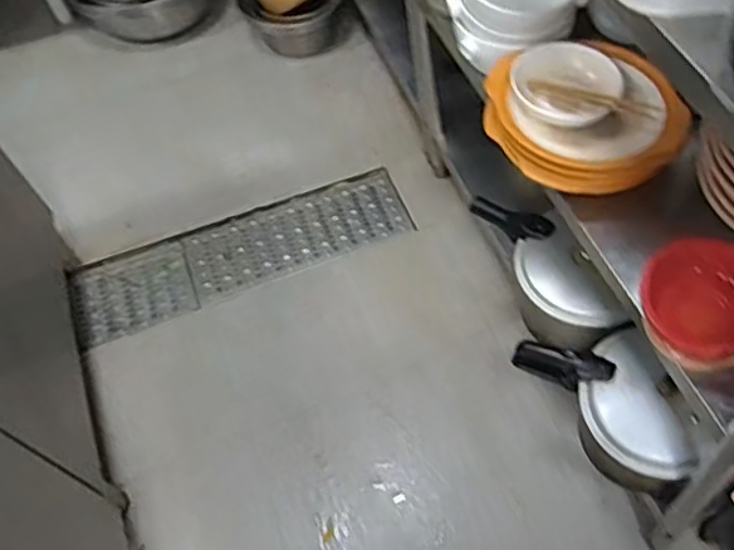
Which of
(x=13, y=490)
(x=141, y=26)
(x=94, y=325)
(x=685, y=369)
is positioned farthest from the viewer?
(x=141, y=26)

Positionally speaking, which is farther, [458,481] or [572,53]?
[458,481]

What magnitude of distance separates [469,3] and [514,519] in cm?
105.4

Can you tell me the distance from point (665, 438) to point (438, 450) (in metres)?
0.597

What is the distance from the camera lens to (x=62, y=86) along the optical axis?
2.600 meters

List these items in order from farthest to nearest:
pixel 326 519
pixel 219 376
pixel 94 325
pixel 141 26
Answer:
pixel 141 26 → pixel 94 325 → pixel 219 376 → pixel 326 519

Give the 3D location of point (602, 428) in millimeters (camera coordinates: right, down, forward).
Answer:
(416, 274, 1188)

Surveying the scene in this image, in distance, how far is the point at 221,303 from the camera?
1938 millimetres

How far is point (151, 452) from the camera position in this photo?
5.533 feet

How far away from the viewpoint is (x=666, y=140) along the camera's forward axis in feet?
3.680

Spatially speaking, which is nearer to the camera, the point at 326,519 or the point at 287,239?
the point at 326,519

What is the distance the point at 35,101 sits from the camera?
2562mm

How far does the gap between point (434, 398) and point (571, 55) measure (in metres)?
0.875

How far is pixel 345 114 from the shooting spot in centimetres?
237.5

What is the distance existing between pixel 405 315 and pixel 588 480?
0.616m

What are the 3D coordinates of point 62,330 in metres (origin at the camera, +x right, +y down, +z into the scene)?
(-0.632, 0.123, 1.679)

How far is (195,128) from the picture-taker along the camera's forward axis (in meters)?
2.524

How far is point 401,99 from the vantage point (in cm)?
224.9

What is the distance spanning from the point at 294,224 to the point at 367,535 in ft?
2.987

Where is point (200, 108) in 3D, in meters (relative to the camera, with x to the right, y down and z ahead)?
(-0.533, -0.557, 2.554)

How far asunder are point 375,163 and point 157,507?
113.9 cm

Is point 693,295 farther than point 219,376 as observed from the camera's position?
No

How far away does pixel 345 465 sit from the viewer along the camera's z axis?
1.611 metres
